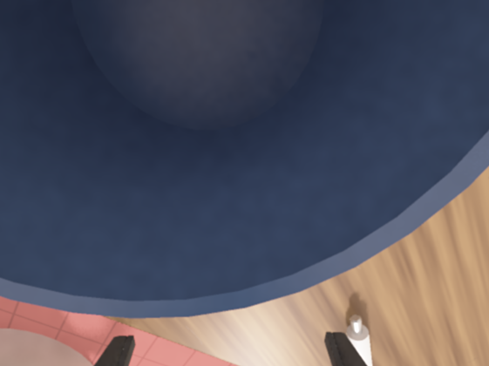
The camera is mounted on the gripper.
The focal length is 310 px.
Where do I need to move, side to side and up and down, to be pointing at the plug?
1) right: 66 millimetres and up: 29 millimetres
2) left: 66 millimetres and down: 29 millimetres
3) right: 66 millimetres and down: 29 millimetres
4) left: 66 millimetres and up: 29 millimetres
3)
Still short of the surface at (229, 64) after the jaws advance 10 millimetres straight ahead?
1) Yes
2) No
1)
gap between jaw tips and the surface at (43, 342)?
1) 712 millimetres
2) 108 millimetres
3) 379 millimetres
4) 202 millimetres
2)
